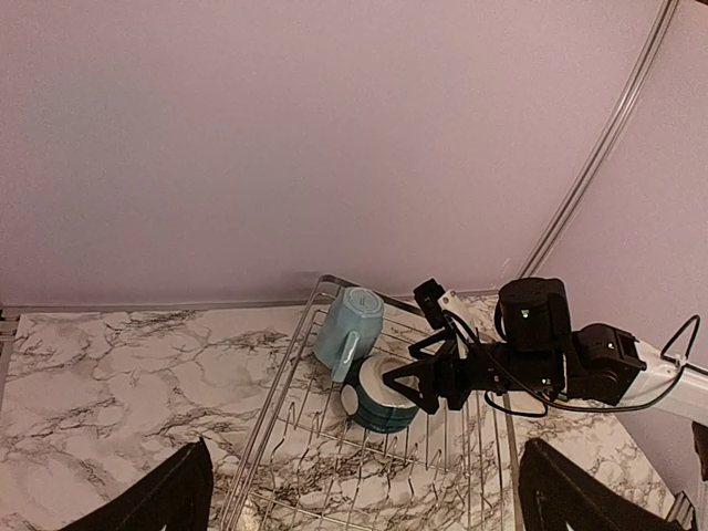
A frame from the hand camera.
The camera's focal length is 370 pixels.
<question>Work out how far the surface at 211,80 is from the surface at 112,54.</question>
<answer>approximately 5.0 inches</answer>
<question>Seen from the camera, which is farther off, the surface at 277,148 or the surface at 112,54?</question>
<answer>the surface at 277,148</answer>
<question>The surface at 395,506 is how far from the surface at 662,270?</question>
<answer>approximately 29.1 inches</answer>
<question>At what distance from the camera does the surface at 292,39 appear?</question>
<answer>approximately 15.2 inches</answer>
